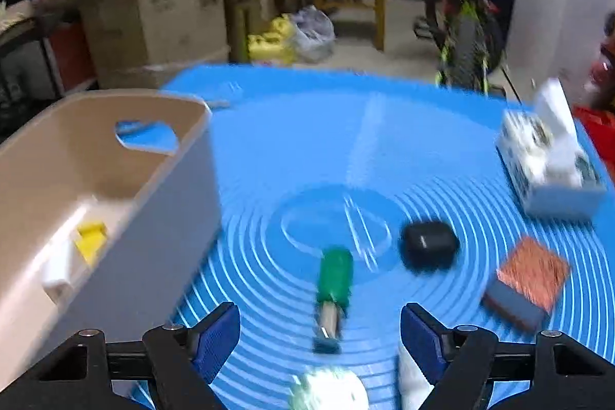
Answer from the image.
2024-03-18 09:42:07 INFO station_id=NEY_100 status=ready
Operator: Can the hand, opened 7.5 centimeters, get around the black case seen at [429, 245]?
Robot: Yes.
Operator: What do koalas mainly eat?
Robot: Koalas mainly eat eucalyptus leaves.
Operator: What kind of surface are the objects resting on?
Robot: They are on a bright blue surface patterned with pale curved lines.
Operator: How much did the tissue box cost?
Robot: I can't tell its price from the photo.
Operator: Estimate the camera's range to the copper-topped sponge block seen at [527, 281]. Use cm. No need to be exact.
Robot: 26 centimeters.
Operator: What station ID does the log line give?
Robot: The station ID is NEY_100.
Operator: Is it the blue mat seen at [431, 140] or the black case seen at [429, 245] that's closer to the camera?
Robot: The black case.
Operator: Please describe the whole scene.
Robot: A blue surface with curved lines holds several small items, including a green-handled object, a small black object, a two-tone block and a tissue box. A large open container stands on the left, and two black gripper fingers reach in from the bottom. Behind the table there is a cluttered floor area with cardboard and what looks like a bike wheel.
